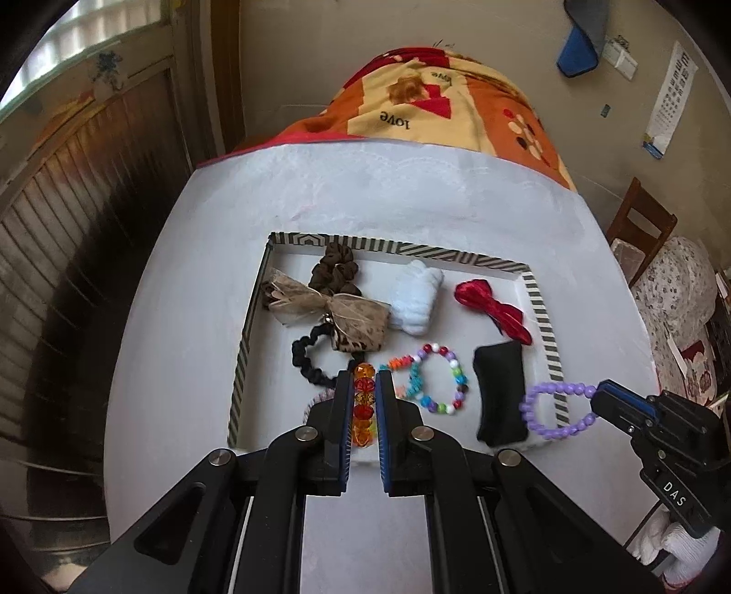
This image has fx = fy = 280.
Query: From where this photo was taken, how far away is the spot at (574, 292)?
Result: Somewhere near 0.372 m.
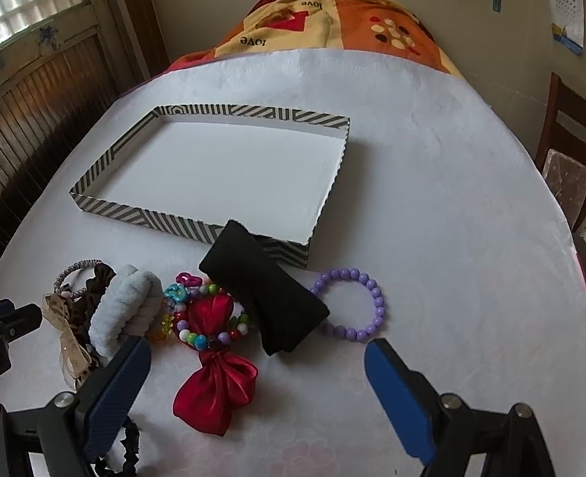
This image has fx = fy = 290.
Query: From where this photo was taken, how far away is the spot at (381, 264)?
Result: Somewhere near 0.265 m.
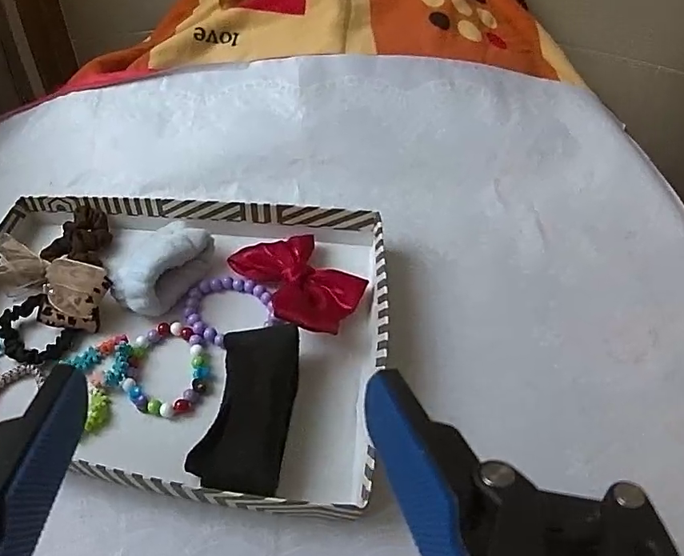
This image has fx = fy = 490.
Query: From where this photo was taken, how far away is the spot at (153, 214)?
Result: Somewhere near 0.390 m.
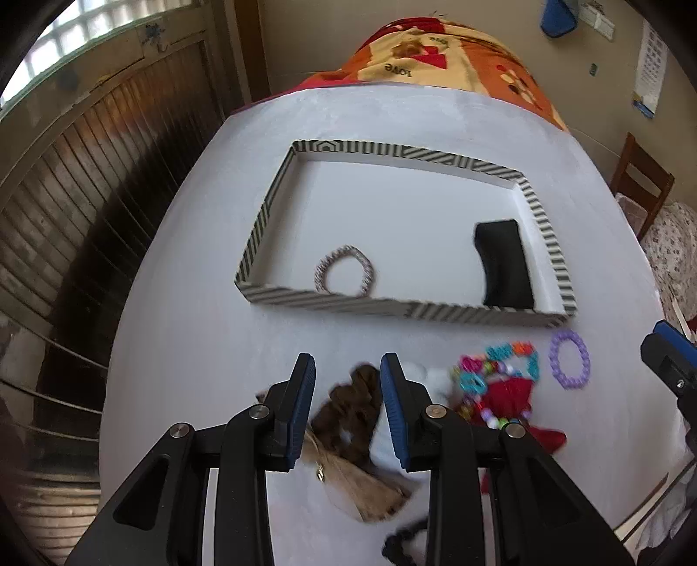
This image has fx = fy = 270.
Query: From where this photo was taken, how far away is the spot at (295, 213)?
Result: Somewhere near 0.291 m.
